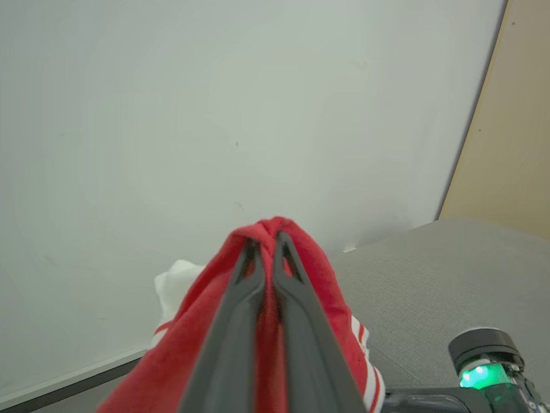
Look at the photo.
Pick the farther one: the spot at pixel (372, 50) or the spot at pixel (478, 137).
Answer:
the spot at pixel (478, 137)
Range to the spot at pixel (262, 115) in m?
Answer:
0.716 metres
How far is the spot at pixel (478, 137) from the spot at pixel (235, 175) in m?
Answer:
1.356 metres
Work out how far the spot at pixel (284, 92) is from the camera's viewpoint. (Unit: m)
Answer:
0.737 metres
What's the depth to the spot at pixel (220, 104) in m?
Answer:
0.637 metres
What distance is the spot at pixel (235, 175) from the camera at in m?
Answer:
0.721 metres
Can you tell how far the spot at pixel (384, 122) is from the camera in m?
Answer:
1.059 metres
